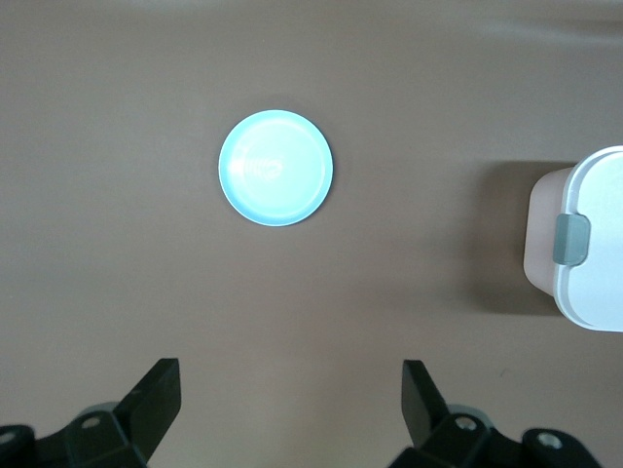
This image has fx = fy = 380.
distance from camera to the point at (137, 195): 64 centimetres
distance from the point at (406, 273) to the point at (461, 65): 35 centimetres
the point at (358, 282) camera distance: 65 centimetres
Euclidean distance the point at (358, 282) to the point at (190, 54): 47 centimetres
